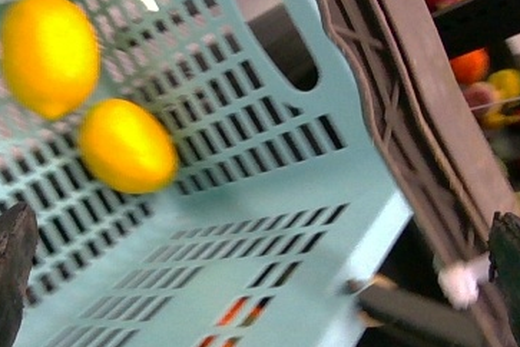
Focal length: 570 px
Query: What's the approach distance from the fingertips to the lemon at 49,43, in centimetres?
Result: 26.5 centimetres
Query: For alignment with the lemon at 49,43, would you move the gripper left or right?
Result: left
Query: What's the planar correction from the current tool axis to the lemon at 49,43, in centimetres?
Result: left 11.4 centimetres, down 7.9 centimetres
